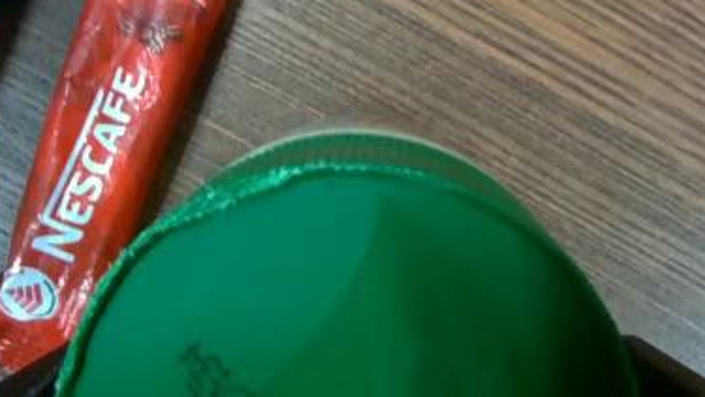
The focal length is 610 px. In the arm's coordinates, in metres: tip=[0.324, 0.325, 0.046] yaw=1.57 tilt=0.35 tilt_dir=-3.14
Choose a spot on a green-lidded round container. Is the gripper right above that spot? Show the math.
Green-lidded round container: at (350, 330)
Where the gripper would land: (357, 365)
Offset right in the image ≈ -0.001 m
Offset up in the image ≈ 0.017 m
Image right, in the arm's axes = (cos(yaw), sin(yaw)) = (cos(1.57), sin(1.57)) = (0.001, 1.000)
Image up, in the arm's axes = (-sin(yaw), cos(yaw)) = (-1.000, 0.001)
Move = offset right * image right + offset up * image up = -0.001 * (0.001, 1.000) + 0.017 * (-1.000, 0.001) = (-0.017, -0.001) m
Target = tip + move = (0.324, 0.325) + (-0.017, -0.001) = (0.307, 0.324) m
Length of the move = sqrt((-0.017)^2 + (-0.001)^2) = 0.017 m
Lined up (within 0.02 m)? 0.017 < 0.02, so yes
